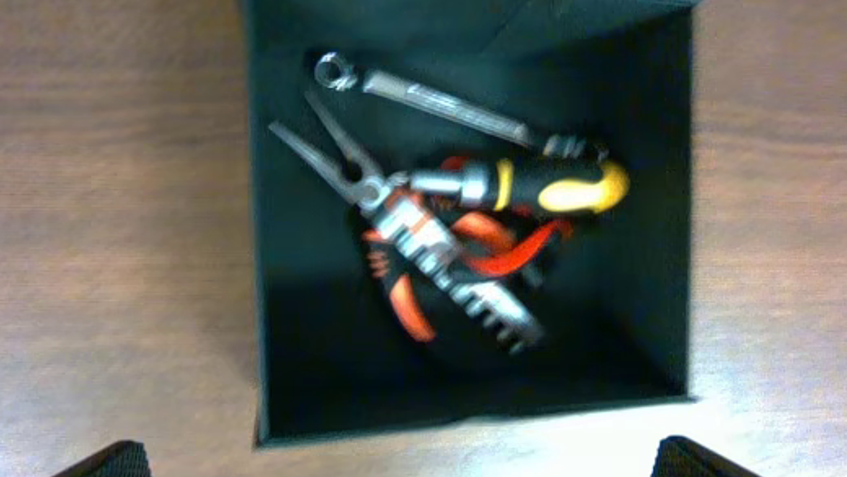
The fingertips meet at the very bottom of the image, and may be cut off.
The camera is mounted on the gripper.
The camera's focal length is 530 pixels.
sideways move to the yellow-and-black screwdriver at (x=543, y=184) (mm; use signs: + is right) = 69
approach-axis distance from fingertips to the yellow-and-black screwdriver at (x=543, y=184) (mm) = 185
